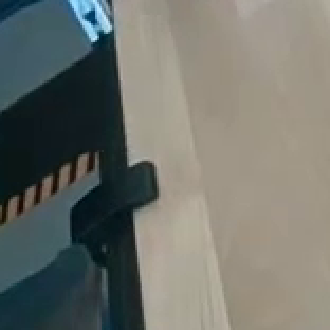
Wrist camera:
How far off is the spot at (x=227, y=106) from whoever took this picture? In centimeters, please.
37.3 cm
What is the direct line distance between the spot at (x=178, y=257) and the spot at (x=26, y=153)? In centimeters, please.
193.8 cm
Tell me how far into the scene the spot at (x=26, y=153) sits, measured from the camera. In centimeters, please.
222.4 cm
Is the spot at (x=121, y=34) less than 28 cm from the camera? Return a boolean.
false
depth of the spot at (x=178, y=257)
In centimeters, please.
33.7 cm
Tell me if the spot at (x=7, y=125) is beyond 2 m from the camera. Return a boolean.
true
